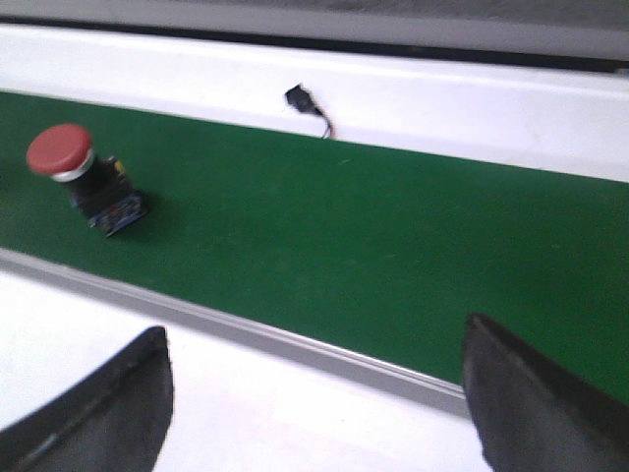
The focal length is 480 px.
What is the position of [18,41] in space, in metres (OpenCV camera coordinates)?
(-0.366, -0.228, 0.608)

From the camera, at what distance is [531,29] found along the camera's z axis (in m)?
0.421

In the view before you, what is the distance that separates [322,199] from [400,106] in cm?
17.1

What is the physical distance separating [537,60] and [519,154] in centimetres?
11.4

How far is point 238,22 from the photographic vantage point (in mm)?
514

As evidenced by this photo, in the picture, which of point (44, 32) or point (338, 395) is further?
point (44, 32)

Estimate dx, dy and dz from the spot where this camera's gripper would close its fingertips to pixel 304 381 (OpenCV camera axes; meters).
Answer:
(-0.008, 0.074, 0.213)

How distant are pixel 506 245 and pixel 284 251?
0.437ft

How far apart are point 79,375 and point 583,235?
0.350 metres

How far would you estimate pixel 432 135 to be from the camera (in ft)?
1.387

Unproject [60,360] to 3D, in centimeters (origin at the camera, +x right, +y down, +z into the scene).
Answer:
(-18.8, 10.1, 36.5)

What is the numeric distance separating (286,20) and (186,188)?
9.49 inches

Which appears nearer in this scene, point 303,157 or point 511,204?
point 511,204

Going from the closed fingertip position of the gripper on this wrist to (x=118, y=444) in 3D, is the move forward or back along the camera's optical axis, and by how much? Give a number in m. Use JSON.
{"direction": "back", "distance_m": 0.033}

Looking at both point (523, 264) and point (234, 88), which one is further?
point (234, 88)

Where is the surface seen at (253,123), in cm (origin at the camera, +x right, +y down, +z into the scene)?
(-5.6, -9.7, 46.5)

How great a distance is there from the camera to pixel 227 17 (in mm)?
512

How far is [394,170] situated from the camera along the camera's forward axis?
0.324 m

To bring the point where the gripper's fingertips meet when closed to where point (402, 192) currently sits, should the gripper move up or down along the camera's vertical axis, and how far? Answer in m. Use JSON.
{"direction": "up", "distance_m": 0.053}

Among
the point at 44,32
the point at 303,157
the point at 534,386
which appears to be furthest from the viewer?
the point at 44,32

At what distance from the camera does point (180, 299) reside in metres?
0.301

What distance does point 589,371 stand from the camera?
242 millimetres

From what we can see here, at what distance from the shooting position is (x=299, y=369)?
1.097 feet

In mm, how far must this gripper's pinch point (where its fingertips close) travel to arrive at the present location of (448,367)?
159

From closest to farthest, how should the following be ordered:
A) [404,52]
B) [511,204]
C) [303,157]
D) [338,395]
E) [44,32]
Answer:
[511,204] → [338,395] → [303,157] → [404,52] → [44,32]

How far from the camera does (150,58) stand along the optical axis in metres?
0.545

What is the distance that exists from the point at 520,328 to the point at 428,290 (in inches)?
2.01
